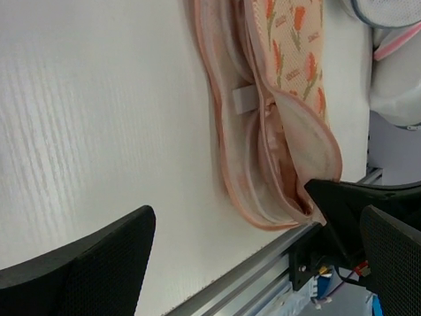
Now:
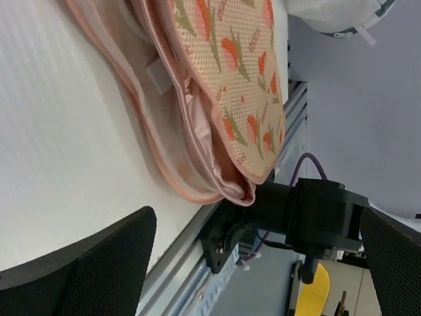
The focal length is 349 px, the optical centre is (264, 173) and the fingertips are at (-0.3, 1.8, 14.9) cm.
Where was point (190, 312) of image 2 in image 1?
[272, 312]
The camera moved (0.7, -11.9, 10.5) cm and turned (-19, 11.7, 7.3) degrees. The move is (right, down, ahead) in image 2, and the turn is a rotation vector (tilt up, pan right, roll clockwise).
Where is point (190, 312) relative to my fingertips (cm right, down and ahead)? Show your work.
Match in image 1: (272, 312)
Lens distortion: small
With the camera's turn undone = (272, 312) rotated by (19, -11.7, -7.3) degrees = (211, 193)
Disparity in y = 193 - 312 = -119 px
Pixels from centre = 193 - 173 = 20 px
Depth = (focal length * move down - pixels from centre * move ahead) / disparity = (349 * (-11.9) - 20 * 10.5) / (-119) = (-4153.1 - 210) / (-119) = -4363.1 / (-119) = 36.7 cm
Right of the camera = (x - centre x) * depth / focal length = (190 - 264) * 36.7 / 349 = -7.8 cm
Down from the camera = (y - centre y) * depth / focal length = (312 - 173) * 36.7 / 349 = 14.6 cm
Offset = (right, down, depth) - fingertips = (-7.8, 14.6, 36.7) - (-0.3, 1.8, 14.9) = (-7.5, 12.8, 21.8) cm
Between the fingers? no
